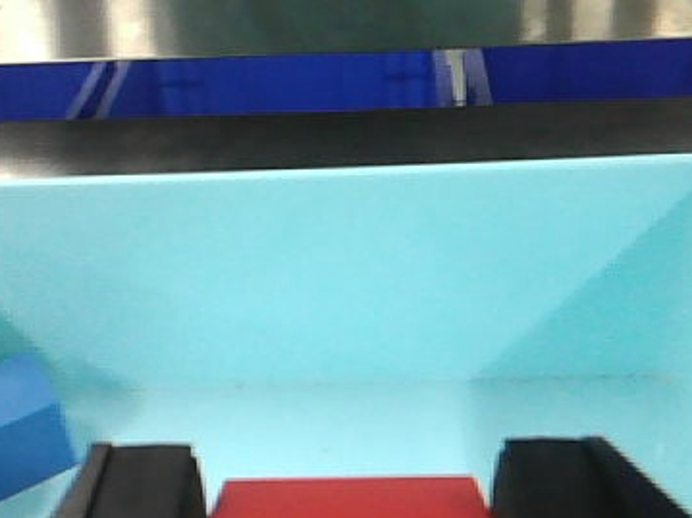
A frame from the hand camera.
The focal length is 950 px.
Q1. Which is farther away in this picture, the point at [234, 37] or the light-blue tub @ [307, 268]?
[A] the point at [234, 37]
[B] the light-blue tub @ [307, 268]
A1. [A] the point at [234, 37]

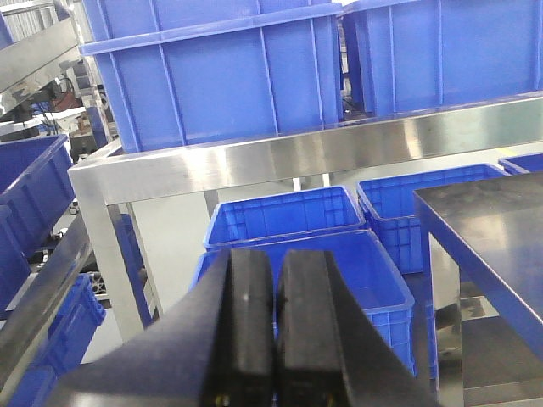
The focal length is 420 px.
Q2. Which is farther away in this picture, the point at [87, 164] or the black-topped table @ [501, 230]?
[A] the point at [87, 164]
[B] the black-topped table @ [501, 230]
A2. [A] the point at [87, 164]

